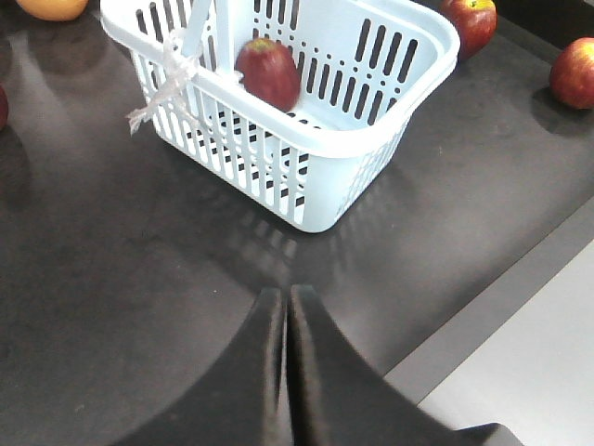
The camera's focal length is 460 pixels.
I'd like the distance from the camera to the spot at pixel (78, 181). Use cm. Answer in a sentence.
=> That's 45.7 cm.
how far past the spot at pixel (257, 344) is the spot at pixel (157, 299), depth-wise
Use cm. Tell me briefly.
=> 29.9 cm behind.
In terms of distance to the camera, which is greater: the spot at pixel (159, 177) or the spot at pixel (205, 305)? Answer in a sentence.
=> It would be the spot at pixel (159, 177).
